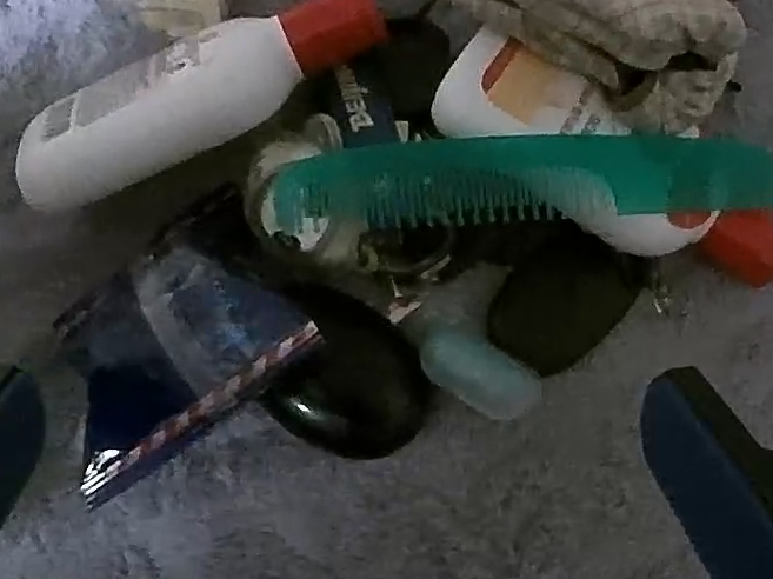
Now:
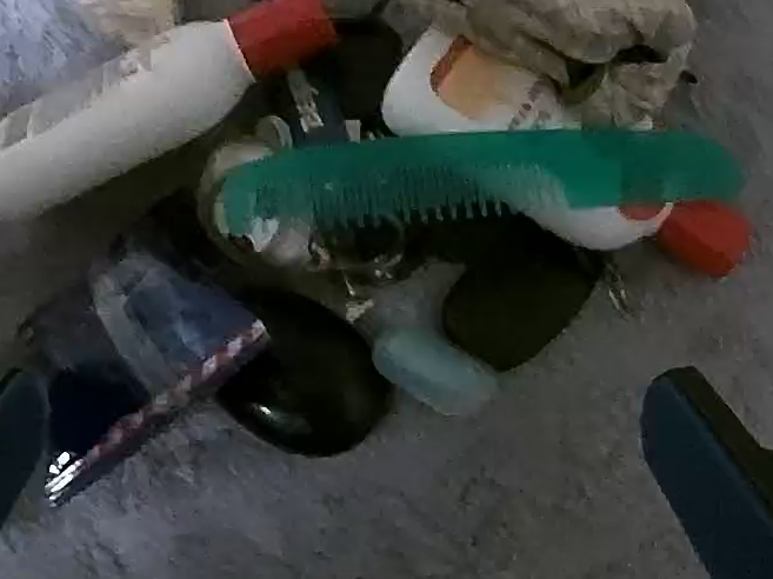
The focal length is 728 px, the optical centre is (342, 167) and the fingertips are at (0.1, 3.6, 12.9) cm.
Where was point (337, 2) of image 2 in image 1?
[386, 2]
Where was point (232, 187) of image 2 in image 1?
[281, 185]
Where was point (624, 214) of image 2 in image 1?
[672, 221]
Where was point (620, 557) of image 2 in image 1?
[660, 562]
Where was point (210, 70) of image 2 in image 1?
[258, 66]
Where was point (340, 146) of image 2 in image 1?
[390, 146]
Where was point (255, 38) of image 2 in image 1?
[305, 35]
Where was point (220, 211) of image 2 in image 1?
[269, 209]
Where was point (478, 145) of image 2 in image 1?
[528, 148]
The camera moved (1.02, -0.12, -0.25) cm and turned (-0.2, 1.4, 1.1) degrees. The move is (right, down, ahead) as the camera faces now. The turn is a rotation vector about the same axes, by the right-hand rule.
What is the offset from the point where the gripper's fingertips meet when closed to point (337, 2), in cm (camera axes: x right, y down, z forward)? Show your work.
In image 1: (386, 2)
Lens distortion: small
Corrected for the turn = (386, 2) rotated by (0.2, -1.4, -1.1) degrees = (365, -1)
Parallax in x = 365 − 337 = 28 px
Pixels from centre = 365 − 342 = 23 px
Depth = (focal length × move right − pixels from centre × move ahead) / parallax = (728 × 1.02 − 23 × (-0.25)) / 28 = (742.56 − (-5.75)) / 28 = 748.31 / 28 = 26.7 cm
Right of the camera = (x − centre x) × depth / focal length = (337 − 342) × 26.7 / 728 = -0.2 cm
Down from the camera = (y − centre y) × depth / focal length = (2 − 167) × 26.7 / 728 = -6.1 cm
Offset = (right, down, depth) − fingertips = (-0.2, -6.1, 26.7) − (0.1, 3.6, 12.9) = (-0.3, -9.7, 13.8) cm
Between the fingers? no
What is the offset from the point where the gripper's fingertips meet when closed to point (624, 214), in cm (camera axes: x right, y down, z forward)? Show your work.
In image 1: (672, 221)
Lens distortion: too large to triangulate
Depth by eye ≈ 21.0 cm
Right of the camera ≈ 8.6 cm
Down from the camera ≈ 1.4 cm
Offset = (right, down, depth) − fingertips = (8.6, 1.4, 21.0) − (0.1, 3.6, 12.9) = (8.5, -2.2, 8.1) cm
Between the fingers? no
